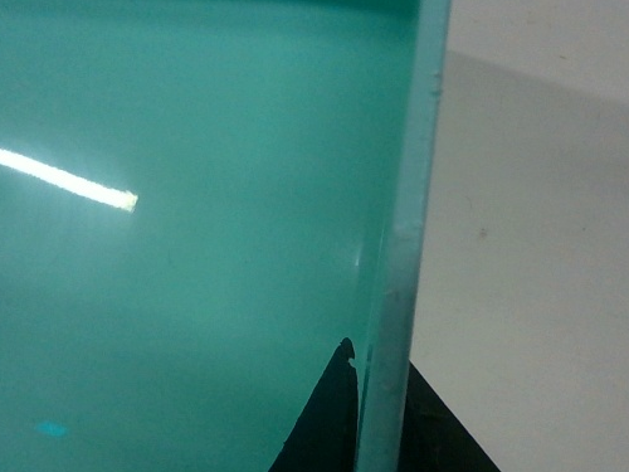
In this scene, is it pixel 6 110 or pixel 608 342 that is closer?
pixel 608 342

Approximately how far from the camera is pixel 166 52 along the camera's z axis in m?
0.190

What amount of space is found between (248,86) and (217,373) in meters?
0.099

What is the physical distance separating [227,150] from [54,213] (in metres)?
0.067

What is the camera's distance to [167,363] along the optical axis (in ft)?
0.530

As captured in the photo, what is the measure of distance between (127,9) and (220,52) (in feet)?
0.148

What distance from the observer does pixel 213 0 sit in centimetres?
19.1

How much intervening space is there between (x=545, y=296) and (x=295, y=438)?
119 mm

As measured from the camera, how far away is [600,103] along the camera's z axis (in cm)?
17.8

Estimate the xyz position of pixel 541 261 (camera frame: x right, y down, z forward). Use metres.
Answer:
(0.075, 0.008, 0.166)

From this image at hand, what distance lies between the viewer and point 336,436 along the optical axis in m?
0.073

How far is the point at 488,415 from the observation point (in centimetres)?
15.4

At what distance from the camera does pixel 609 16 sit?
18.6 cm

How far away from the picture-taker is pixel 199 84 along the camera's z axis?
0.604 feet

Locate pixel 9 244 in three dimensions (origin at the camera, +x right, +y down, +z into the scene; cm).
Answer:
(-11.0, 0.3, 18.4)

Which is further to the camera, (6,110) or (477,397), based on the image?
(6,110)

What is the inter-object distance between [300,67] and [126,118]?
0.216 feet

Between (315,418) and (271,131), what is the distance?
0.118 meters

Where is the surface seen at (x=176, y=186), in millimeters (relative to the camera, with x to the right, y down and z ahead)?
(-47, -17, 176)

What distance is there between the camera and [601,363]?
155 millimetres
